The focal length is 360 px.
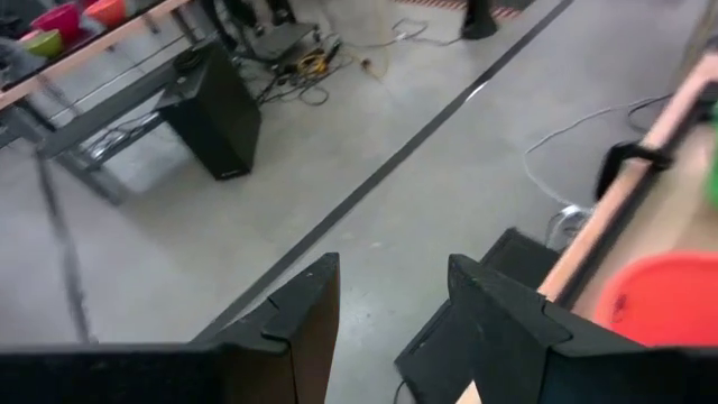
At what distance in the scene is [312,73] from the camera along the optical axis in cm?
280.2

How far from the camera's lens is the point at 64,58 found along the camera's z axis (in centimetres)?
170.5

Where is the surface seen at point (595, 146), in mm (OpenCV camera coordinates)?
(1063, -270, 1645)

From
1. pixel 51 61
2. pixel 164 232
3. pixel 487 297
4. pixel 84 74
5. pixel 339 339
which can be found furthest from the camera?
pixel 84 74

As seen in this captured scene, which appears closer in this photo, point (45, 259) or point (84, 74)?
point (45, 259)

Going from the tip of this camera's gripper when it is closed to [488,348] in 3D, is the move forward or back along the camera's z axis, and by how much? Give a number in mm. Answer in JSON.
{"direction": "back", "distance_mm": 30}

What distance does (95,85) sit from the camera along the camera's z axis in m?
2.67

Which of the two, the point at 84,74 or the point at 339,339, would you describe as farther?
the point at 84,74

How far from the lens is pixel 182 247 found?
2018 mm

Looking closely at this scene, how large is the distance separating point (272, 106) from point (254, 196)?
0.89 m

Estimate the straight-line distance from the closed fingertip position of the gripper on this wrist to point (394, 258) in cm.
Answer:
148.6

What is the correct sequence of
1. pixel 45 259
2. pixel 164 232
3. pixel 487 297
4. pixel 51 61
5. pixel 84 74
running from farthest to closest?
pixel 84 74 → pixel 45 259 → pixel 164 232 → pixel 51 61 → pixel 487 297

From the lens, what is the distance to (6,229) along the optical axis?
8.658 feet

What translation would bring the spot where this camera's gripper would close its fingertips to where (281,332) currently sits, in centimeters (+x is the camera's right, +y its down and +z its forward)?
(-2.4, 0.2, -4.8)

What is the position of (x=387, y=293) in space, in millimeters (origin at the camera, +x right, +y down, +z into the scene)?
(103, 357, 1480)

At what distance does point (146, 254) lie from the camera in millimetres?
2075

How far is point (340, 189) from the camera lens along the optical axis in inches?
76.32

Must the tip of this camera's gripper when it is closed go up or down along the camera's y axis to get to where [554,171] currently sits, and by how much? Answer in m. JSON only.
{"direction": "up", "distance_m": 0.174}

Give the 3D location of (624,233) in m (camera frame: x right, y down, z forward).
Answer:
(0.357, 0.038, 0.490)

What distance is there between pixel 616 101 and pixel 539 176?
0.62 m

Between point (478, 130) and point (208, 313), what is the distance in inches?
63.85

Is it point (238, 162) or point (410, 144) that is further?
point (238, 162)

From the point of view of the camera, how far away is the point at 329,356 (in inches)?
3.44

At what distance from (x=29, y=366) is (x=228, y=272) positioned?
1.90 meters

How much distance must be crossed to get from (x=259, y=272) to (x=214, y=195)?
72.8 cm

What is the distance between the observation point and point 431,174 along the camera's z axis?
1.82 metres

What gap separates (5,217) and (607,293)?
12.562 ft
